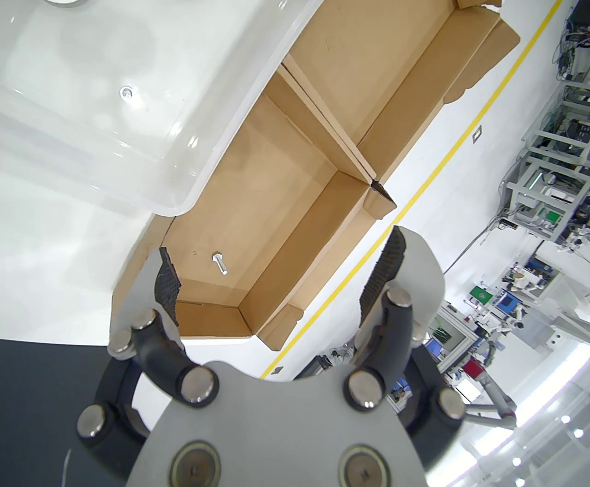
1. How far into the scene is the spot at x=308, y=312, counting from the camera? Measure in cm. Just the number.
202.9
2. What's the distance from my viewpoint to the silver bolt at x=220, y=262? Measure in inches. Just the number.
12.9
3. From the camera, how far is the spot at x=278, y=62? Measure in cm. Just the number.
15.3
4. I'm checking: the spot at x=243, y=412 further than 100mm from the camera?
no
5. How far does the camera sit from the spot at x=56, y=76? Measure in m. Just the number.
0.161
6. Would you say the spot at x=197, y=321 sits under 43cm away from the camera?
yes
